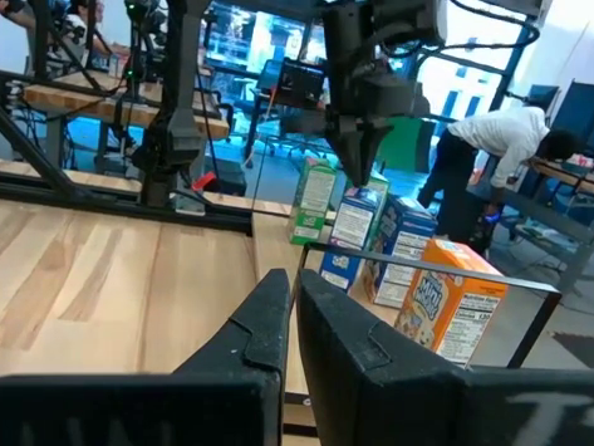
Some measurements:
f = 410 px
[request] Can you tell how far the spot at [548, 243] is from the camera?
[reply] 336.6 cm.
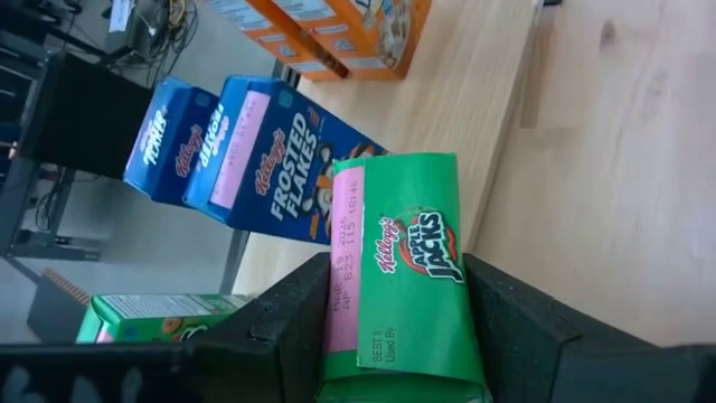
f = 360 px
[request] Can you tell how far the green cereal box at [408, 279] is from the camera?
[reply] 8.7 cm.
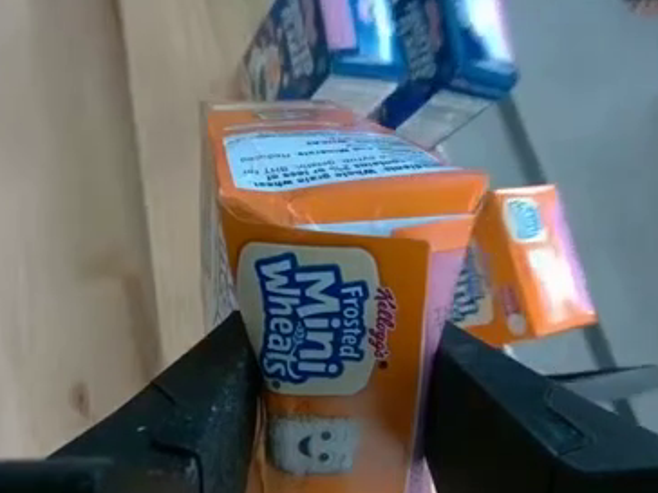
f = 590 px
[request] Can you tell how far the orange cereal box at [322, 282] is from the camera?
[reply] 8.6 cm.
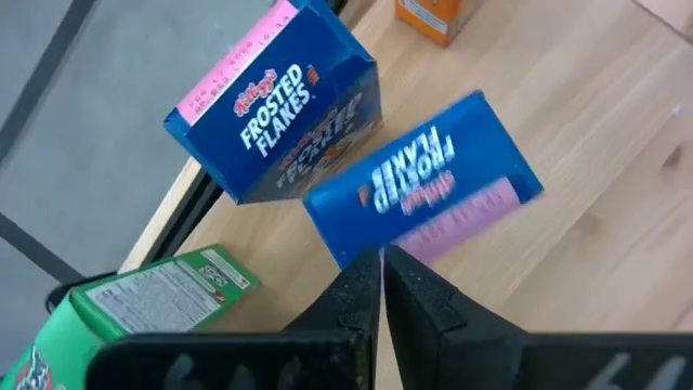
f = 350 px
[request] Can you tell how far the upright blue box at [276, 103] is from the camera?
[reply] 11.8 cm.
